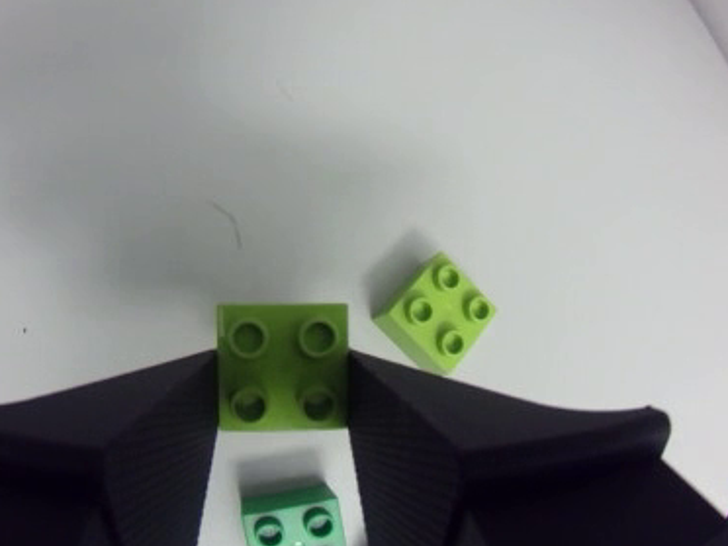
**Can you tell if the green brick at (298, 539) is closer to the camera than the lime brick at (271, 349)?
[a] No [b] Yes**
[a] No

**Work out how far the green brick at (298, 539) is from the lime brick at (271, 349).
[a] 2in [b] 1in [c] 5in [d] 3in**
[d] 3in

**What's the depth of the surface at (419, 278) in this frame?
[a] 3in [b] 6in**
[b] 6in

